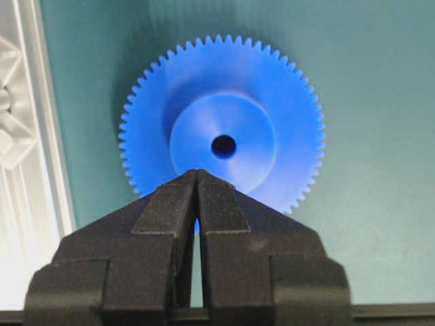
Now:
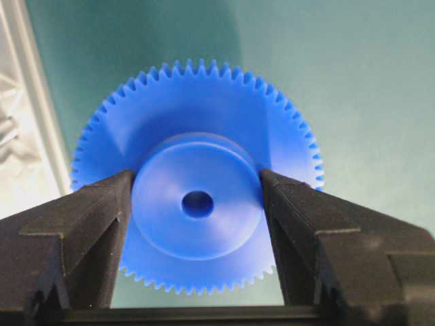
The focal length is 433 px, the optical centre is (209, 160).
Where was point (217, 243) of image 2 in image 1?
hidden
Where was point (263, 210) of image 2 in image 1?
moved
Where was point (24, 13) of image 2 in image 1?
out of view
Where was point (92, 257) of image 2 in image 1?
on the gripper
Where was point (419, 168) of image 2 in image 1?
out of view
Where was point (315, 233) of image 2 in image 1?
on the gripper
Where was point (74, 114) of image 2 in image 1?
[74, 98]
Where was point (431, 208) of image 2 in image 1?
out of view
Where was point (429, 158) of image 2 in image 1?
out of view
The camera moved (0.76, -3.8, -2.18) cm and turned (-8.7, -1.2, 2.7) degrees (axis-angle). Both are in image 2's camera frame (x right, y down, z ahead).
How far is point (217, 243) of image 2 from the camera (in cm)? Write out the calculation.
Match in image 1: hidden, so can't triangulate
Estimated depth ≈ 16.7 cm
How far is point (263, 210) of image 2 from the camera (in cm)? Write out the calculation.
Match in image 1: it moved, so can't triangulate
Estimated depth ≈ 16.1 cm
